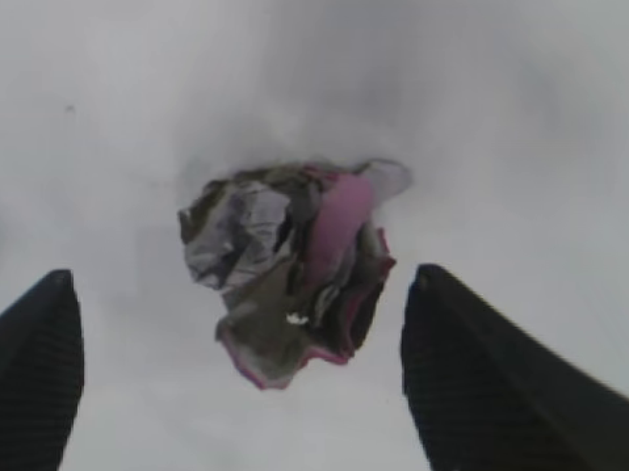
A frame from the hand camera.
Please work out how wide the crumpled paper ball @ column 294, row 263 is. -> 3.8cm
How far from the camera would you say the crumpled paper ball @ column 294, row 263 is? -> 11.7cm
